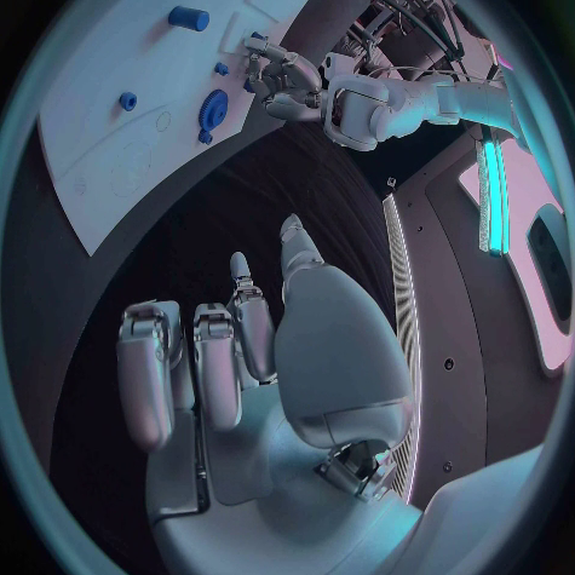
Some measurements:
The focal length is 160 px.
> Could you figure out which of pixel column 404, row 271 and pixel column 387, row 197 is farther away?
Pixel column 387, row 197
> I'd like to know the distance between pixel column 383, row 247 and pixel column 424, row 375. Roughly is fine.
1.3 m
> Camera distance of pixel column 424, row 375? Roughly is fine.
1.0 m
